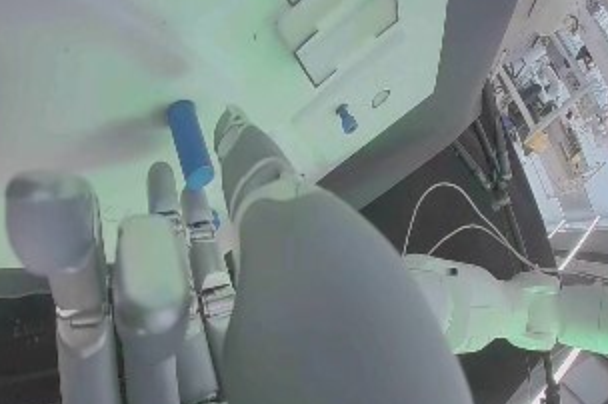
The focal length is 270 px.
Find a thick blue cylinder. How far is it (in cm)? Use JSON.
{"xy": [189, 143], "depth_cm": 13.0}
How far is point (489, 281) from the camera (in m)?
0.324
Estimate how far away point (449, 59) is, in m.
0.242
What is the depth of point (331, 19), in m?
0.125
